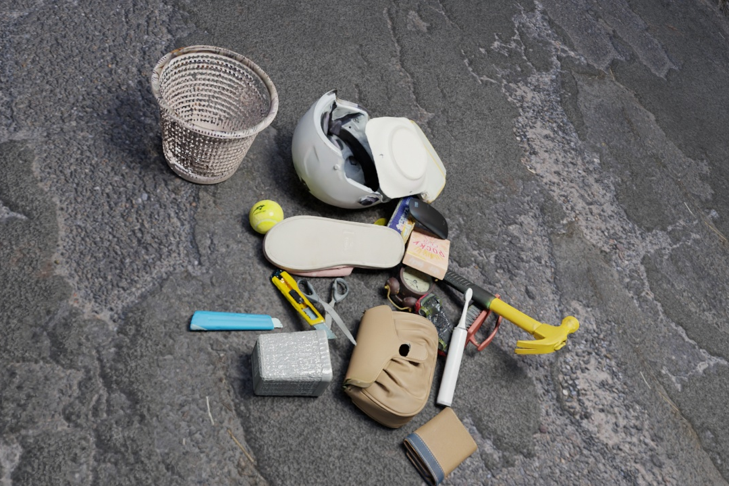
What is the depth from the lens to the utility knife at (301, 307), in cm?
109.3
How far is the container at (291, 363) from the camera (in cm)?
101.2
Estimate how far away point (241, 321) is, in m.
1.054
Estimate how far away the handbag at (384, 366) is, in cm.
106.9
